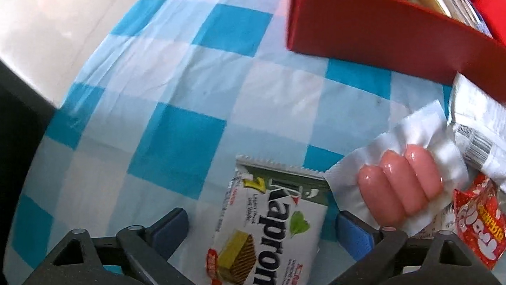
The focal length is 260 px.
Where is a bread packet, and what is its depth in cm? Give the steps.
Pixel: (274, 207)
Edges: (220, 218), (318, 241)
Apparent size = √((318 - 220)² + (241 - 218)²) = 101 px
Physical size ≈ 5.5 cm
Depth = focal length × physical size / apparent size = 260 × 5.5 / 101 = 14.2 cm
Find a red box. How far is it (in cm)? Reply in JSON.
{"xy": [335, 19], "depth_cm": 15.4}
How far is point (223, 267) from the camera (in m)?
0.131
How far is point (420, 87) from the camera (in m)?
0.189
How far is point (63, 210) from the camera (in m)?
0.153
